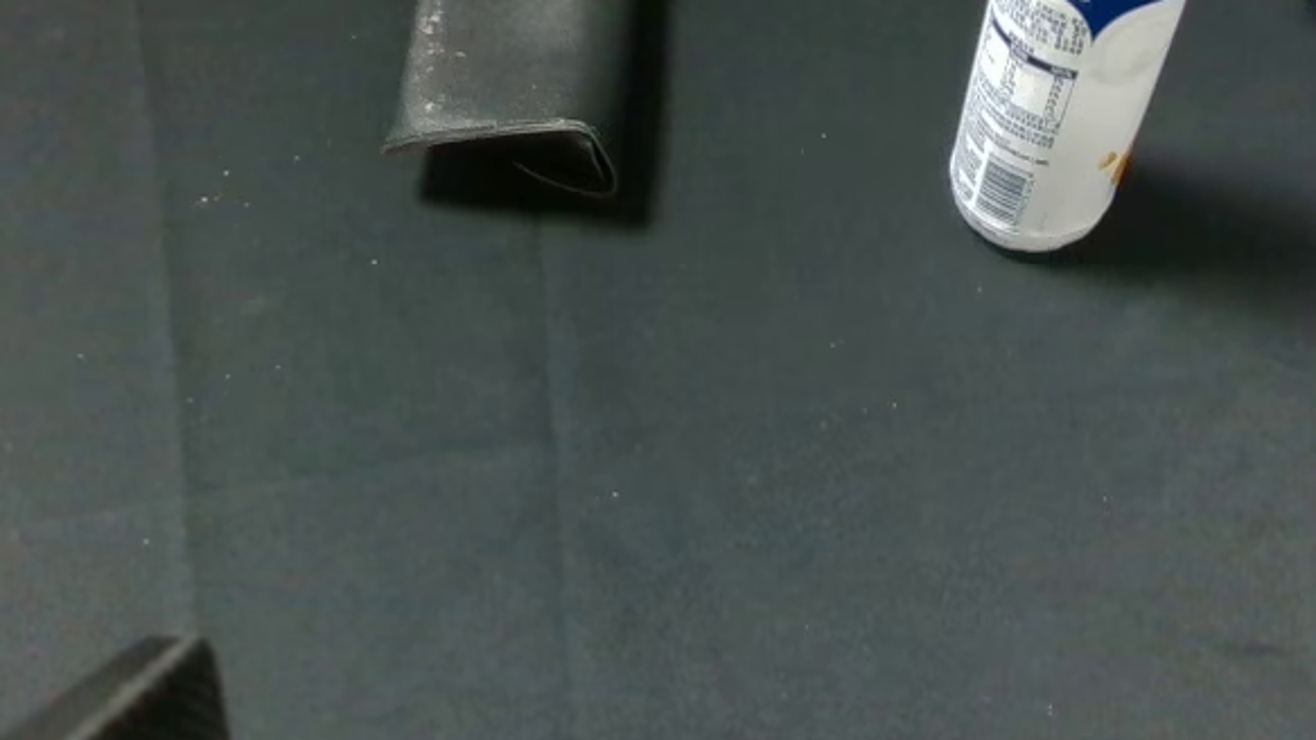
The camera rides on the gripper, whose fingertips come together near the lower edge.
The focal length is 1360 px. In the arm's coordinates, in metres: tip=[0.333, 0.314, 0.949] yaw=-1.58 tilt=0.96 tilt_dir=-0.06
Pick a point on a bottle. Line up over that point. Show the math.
Bottle: pixel (1073, 46)
Going straight down, the gripper lands: below the picture
Offset right in the picture ≈ 0.095 m
Offset up in the picture ≈ 0.218 m
Picture right, in the arm's axes = (cos(yaw), sin(yaw)) = (cos(-1.58), sin(-1.58)) = (-0.009, -1.000)
Picture up, in the arm's axes = (-sin(yaw), cos(yaw)) = (1.000, -0.009)
Move = offset right × picture right + offset up × picture up = 0.095 × (-0.009, -1.000) + 0.218 × (1.000, -0.009) = (0.217, -0.097) m
Goal = tip + move = (0.333, 0.314) + (0.217, -0.097) = (0.550, 0.217) m
Distance to move = √(0.217² + (-0.097)²) = 0.238 m
Already lined up (within 0.02 m)? 0.238 ≥ 0.02, so no
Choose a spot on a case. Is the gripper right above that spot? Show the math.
Case: pixel (520, 1)
Going straight down, the gripper lands: below the picture
Offset right in the picture ≈ -0.055 m
Offset up in the picture ≈ 0.290 m
Picture right, in the arm's axes = (cos(yaw), sin(yaw)) = (cos(-1.58), sin(-1.58)) = (-0.009, -1.000)
Picture up, in the arm's axes = (-sin(yaw), cos(yaw)) = (1.000, -0.009)
Move = offset right × picture right + offset up × picture up = -0.055 × (-0.009, -1.000) + 0.290 × (1.000, -0.009) = (0.290, 0.052) m
Goal = tip + move = (0.333, 0.314) + (0.290, 0.052) = (0.623, 0.366) m
Distance to move = √(0.290² + 0.052²) = 0.295 m
Lined up (within 0.02 m)? 0.295 ≥ 0.02, so no
